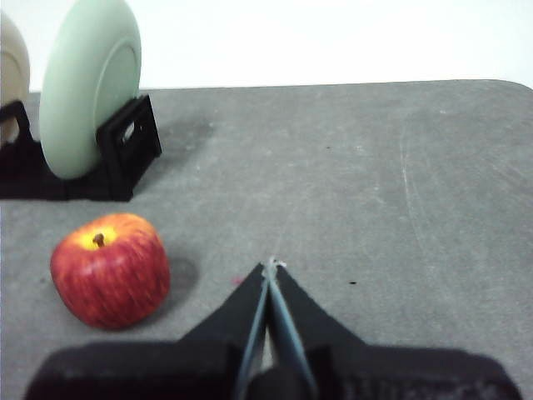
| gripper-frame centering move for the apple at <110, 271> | Left by 10 centimetres / down by 5 centimetres |
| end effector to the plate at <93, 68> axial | 23 centimetres |
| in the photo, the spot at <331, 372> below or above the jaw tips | Below |
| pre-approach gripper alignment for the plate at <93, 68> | Left by 15 centimetres / up by 6 centimetres |
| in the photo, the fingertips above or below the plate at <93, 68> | Below |
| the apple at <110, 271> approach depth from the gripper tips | 8 centimetres |
